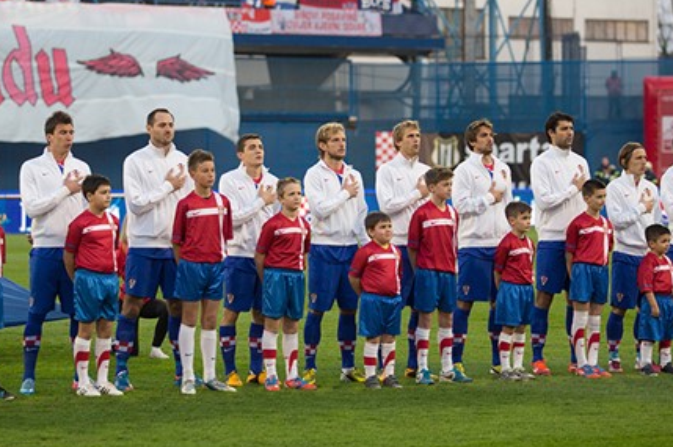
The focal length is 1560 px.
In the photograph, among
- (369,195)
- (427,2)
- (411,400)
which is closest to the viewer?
(411,400)

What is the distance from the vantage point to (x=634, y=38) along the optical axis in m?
76.8

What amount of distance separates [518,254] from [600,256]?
32.8 inches

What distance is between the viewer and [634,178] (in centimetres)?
1389

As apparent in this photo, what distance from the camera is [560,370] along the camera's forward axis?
13.8m

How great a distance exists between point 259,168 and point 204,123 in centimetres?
2643

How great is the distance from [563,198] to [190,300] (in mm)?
3441

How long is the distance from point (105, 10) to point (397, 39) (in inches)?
346

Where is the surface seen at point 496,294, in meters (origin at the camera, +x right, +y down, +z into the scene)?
(1.38, 0.61, 13.52)

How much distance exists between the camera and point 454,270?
42.1 feet

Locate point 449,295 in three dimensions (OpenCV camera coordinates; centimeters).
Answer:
(92, 59, 1281)

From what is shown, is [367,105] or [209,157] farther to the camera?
[367,105]

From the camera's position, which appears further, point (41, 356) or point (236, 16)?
point (236, 16)

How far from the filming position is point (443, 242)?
12779 mm

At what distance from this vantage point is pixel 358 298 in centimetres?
1300

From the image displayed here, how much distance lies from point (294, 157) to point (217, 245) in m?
27.8

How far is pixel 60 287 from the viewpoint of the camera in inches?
478

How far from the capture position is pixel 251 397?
12.0 m

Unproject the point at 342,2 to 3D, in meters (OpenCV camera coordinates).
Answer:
(0.17, -6.03, 42.54)

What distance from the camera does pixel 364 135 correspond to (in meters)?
40.9

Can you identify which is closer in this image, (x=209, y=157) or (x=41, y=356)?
(x=209, y=157)

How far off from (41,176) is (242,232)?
1778 mm

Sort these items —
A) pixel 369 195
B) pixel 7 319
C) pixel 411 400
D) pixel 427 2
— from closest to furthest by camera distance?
1. pixel 411 400
2. pixel 7 319
3. pixel 369 195
4. pixel 427 2
